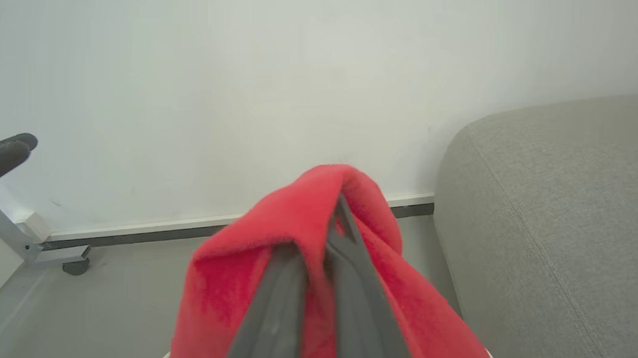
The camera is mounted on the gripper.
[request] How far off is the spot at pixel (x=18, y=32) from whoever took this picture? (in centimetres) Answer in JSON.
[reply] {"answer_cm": 60.9}
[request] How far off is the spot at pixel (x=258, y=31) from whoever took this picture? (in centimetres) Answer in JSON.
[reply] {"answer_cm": 57.8}
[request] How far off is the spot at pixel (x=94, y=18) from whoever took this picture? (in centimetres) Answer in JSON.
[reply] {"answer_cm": 58.5}
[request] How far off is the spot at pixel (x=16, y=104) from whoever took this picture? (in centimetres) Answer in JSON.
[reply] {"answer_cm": 70.0}
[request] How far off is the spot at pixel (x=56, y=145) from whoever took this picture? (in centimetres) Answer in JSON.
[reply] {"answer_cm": 75.4}
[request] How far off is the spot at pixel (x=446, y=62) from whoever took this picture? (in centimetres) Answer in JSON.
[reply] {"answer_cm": 58.0}
